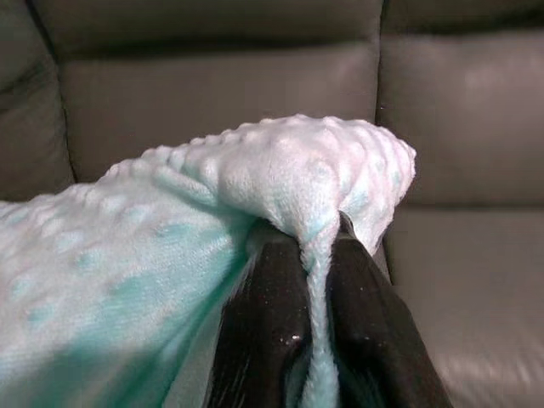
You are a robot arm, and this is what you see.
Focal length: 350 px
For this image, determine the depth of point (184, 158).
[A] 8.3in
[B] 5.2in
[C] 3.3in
[B] 5.2in
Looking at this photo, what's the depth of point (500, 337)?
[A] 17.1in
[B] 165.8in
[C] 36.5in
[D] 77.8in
[A] 17.1in
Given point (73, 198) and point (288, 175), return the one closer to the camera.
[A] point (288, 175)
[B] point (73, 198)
[A] point (288, 175)
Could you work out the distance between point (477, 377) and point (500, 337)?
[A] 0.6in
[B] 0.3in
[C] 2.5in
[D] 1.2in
[C] 2.5in
